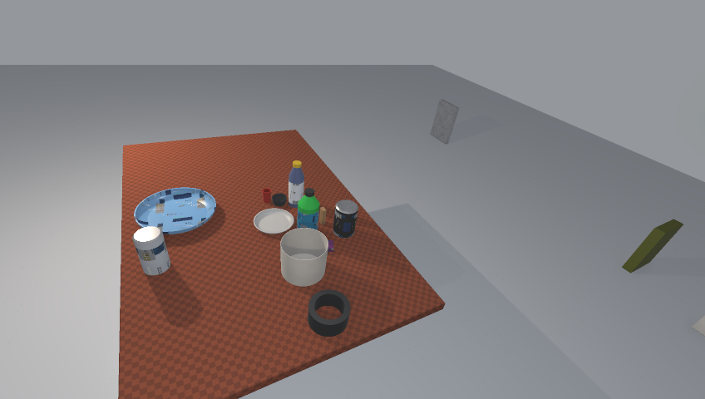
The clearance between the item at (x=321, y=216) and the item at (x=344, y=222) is 3.3 cm.
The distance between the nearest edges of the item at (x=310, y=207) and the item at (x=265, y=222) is 1.6 cm.
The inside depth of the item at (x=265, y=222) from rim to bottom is 1.2 cm.
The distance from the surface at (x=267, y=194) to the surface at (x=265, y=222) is 11.9 cm.
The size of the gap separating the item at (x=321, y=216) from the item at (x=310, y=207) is 2.4 cm.
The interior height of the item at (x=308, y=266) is 10.1 cm.
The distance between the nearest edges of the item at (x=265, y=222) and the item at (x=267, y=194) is 5.4 cm.
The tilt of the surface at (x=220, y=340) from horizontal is 0°.
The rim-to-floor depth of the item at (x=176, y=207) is 2.8 cm.
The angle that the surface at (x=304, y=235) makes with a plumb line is 1°.
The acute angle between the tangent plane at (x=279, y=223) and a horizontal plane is 0°.
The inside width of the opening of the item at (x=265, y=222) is 12.4 cm.
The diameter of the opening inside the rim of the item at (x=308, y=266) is 12.8 cm.
